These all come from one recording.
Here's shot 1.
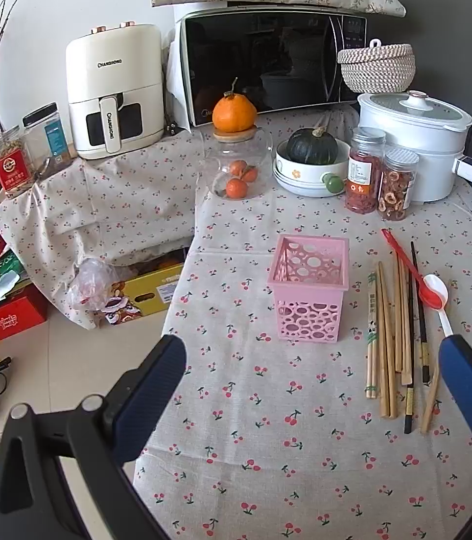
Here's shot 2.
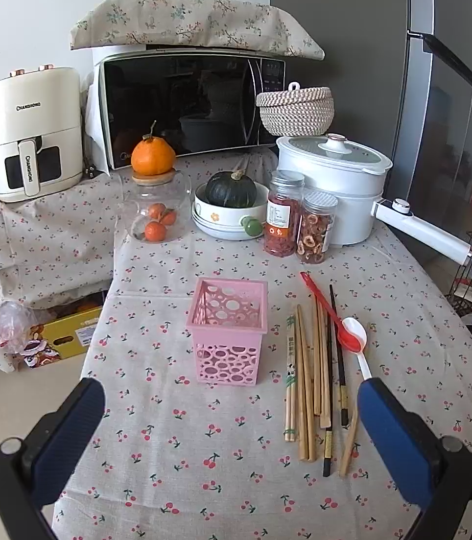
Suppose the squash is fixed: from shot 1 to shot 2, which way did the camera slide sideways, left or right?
right
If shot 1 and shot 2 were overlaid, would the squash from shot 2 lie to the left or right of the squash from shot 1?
left
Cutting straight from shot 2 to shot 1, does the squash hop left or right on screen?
right
